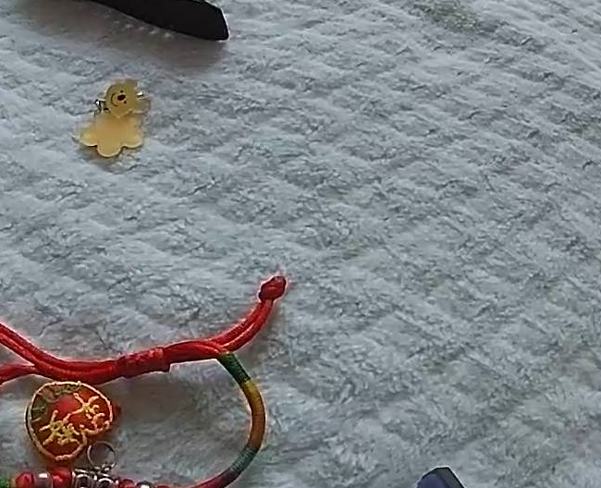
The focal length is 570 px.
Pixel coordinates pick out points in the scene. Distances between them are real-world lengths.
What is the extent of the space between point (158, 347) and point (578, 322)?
0.113 metres

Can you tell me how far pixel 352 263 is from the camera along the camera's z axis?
0.150 m

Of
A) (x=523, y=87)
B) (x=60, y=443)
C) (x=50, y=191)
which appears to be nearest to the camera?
(x=60, y=443)

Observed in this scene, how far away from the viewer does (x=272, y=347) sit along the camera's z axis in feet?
0.441

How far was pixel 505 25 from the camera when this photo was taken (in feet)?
0.736

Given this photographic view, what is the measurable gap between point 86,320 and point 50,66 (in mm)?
118

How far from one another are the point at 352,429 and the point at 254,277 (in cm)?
4.6

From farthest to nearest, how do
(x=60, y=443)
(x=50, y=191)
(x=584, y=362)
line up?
(x=50, y=191) > (x=584, y=362) > (x=60, y=443)

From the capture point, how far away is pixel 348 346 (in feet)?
0.445

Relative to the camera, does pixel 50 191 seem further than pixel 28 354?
Yes

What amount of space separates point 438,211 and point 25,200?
0.122m

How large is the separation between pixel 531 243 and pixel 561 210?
0.066ft

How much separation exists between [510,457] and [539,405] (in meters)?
0.016

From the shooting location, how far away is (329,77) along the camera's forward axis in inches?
7.60

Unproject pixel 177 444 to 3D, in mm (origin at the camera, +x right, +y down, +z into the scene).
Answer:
(-27, 44, 119)

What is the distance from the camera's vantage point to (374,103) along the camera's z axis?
18.7 centimetres

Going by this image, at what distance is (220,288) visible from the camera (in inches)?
5.61

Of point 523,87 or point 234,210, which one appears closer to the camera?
point 234,210

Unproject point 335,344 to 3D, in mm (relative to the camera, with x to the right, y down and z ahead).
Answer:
(9, 24, 136)

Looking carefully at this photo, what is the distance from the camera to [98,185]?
162mm

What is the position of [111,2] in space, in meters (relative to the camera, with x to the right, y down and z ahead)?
(-0.075, -0.106, 0.219)

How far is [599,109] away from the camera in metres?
0.198
